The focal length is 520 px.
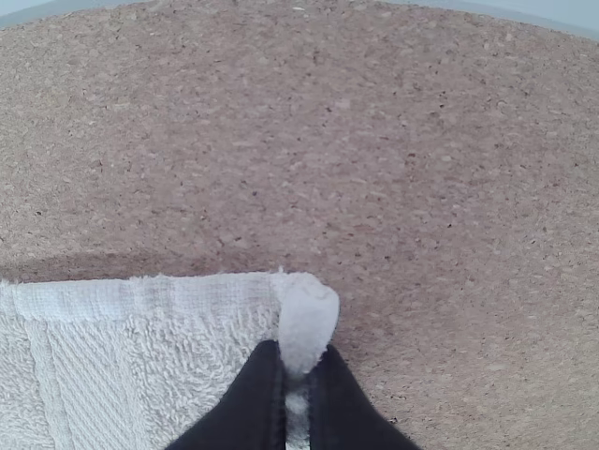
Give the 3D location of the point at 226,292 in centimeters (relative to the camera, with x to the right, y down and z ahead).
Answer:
(-1.6, 1.1, 10.1)

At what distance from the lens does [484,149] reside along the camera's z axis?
99mm

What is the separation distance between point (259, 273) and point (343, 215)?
0.79 inches

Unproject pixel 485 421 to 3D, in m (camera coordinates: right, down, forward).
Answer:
(0.041, 0.042, 0.105)

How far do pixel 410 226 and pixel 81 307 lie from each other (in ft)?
0.235

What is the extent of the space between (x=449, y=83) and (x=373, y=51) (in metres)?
0.017

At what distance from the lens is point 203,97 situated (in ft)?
0.327

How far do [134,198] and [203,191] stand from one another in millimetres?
15

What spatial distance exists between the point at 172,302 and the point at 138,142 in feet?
0.111

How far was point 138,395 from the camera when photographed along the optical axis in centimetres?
10.6

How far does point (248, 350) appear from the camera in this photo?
101mm

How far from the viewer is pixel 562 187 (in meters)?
0.099

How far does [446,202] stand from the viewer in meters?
0.100

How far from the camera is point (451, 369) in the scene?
0.104 meters

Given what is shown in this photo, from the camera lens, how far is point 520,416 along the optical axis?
0.104m

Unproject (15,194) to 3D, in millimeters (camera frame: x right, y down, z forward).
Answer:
(-68, -10, 103)

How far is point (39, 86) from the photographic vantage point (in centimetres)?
10.0
